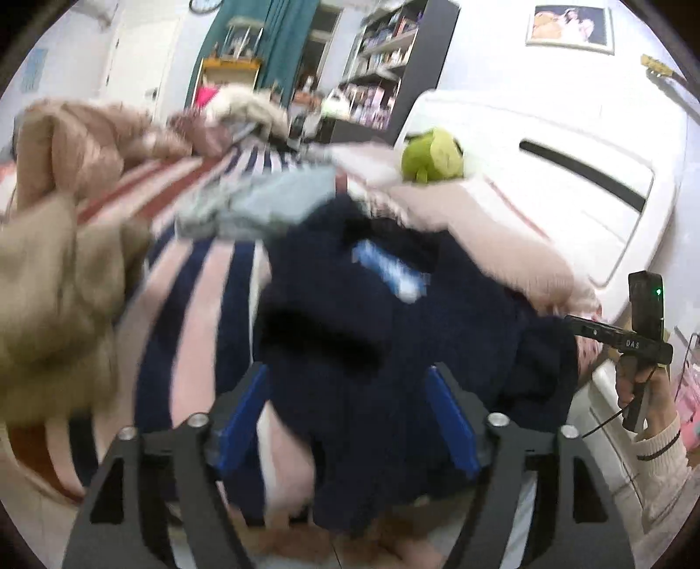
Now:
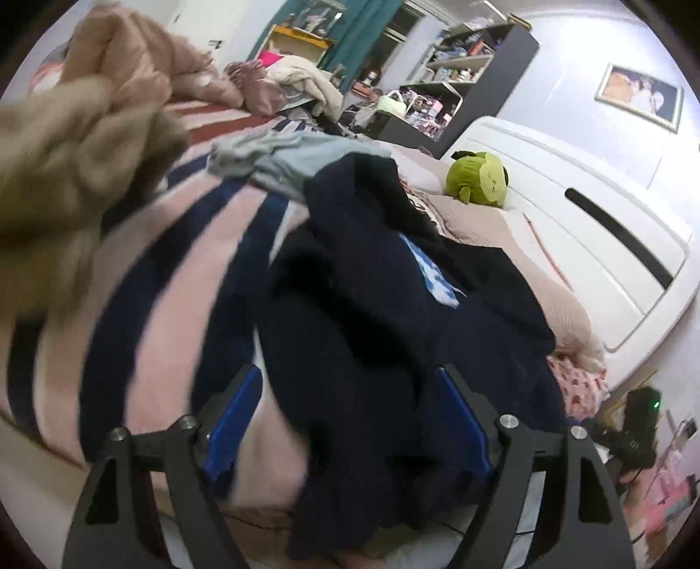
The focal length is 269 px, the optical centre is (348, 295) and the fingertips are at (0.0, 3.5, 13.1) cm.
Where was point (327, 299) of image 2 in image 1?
[306, 330]
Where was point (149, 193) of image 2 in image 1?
[137, 279]
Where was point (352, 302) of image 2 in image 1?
[327, 326]
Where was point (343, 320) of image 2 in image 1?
[323, 342]
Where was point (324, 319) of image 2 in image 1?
[307, 348]
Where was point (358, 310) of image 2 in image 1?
[333, 332]
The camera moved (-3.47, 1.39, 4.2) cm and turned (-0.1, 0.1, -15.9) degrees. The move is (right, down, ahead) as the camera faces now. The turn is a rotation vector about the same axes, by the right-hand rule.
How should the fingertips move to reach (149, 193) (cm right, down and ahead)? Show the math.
Same point in image 1: (137, 279)
Lens distortion: too large to triangulate
Estimated depth ≈ 19.3 cm
Right of the camera ≈ -19.3 cm
Down from the camera ≈ -9.9 cm
Offset = (right, down, depth) - fingertips = (-19.3, -9.9, 19.3) - (0.0, 3.5, 13.1) = (-19.3, -13.4, 6.2) cm
Between the fingers? no
